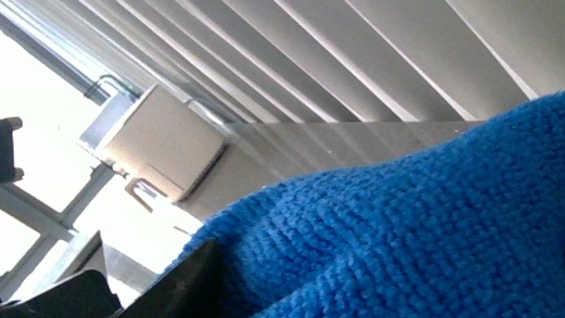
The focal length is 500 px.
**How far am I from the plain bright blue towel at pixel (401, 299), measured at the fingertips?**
From the end effector fingertips to the plain bright blue towel it is 3 centimeters.

